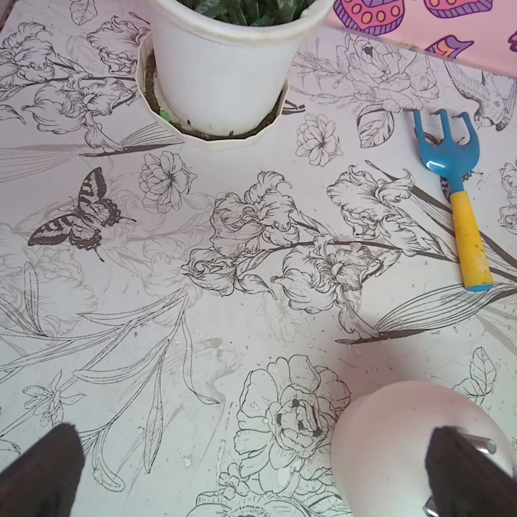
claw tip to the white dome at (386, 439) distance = 174 mm.
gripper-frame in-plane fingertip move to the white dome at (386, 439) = Right 84 mm; down 122 mm.
